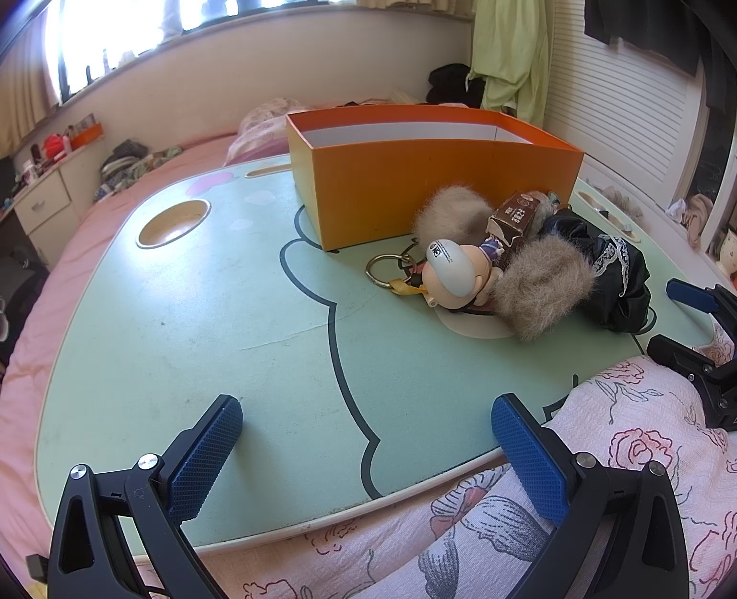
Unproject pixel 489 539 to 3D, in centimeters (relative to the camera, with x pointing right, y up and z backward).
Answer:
(3.8, -7.5, -6.5)

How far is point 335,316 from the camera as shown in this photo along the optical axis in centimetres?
15.0

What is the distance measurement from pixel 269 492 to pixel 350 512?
3.1cm

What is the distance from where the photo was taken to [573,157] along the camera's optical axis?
0.190 m

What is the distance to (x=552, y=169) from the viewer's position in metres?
0.193

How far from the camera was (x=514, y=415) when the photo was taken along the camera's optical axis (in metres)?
0.089

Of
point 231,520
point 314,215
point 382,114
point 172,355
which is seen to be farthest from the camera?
point 382,114

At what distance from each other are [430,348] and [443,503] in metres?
0.071

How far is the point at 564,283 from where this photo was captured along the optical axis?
0.378ft

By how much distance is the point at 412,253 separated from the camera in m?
0.185

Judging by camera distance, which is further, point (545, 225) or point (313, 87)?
point (313, 87)

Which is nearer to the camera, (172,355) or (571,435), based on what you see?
(571,435)

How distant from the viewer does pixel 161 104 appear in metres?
0.862

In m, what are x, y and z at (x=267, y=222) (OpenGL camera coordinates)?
(-0.077, 0.059, -0.214)

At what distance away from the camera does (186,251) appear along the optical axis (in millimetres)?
195

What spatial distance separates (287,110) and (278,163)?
2.932 feet

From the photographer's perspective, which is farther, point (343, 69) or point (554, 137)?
point (343, 69)

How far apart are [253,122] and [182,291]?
0.949 metres

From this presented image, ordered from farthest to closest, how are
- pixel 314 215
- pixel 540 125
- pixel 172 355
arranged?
pixel 540 125
pixel 314 215
pixel 172 355

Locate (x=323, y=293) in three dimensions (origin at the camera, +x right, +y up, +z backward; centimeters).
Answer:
(-2.4, 0.3, -16.2)

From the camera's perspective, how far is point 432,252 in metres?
0.138

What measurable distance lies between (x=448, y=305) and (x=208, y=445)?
116mm

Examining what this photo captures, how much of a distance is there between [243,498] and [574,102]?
49.05 inches
